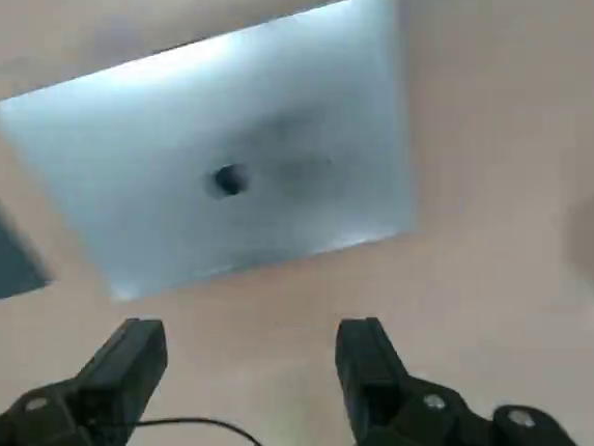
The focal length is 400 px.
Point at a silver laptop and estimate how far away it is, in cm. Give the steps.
Location: (248, 147)
Endpoints: (57, 205), (405, 107)
Size in the image = √((405 − 57)² + (205 − 107)²) = 362 px
Physical size ≈ 30.8 cm
Depth = focal length × physical size / size in the image = 400 × 30.8 / 362 = 34.0 cm
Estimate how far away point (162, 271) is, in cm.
39.4
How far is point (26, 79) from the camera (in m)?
0.30
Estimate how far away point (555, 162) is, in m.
0.37
